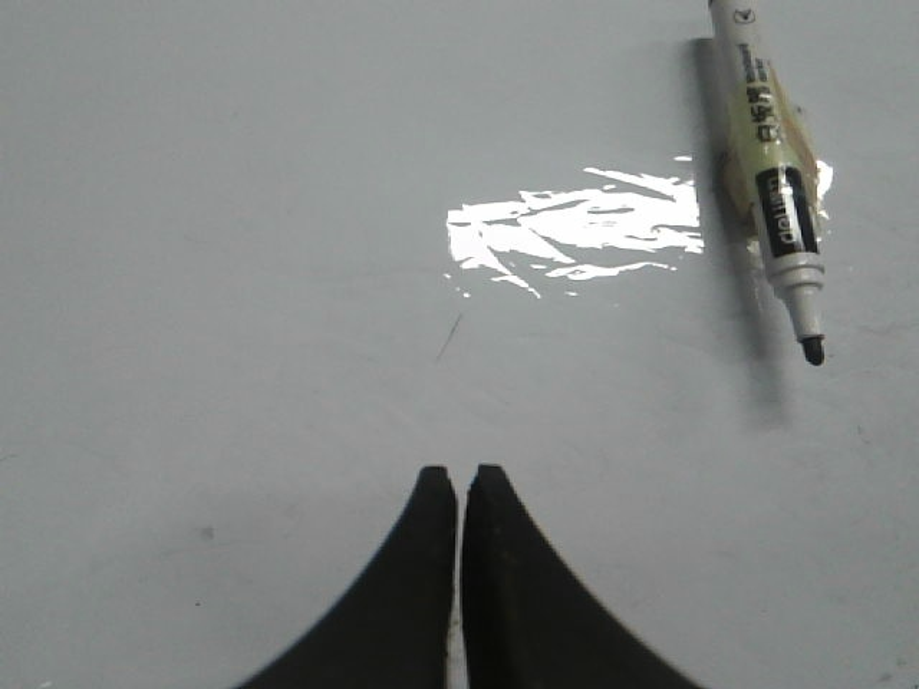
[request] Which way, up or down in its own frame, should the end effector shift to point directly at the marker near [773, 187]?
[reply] For pointing at the marker near [773, 187], the required vertical shift in gripper coordinates is up.
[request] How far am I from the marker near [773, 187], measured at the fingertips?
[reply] The fingertips are 0.150m from the marker near [773, 187].
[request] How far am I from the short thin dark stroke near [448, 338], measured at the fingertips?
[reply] The fingertips are 0.103m from the short thin dark stroke near [448, 338].
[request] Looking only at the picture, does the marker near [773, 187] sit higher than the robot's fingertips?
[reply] Yes.
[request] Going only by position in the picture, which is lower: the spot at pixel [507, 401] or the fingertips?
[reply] The fingertips are lower in the picture.
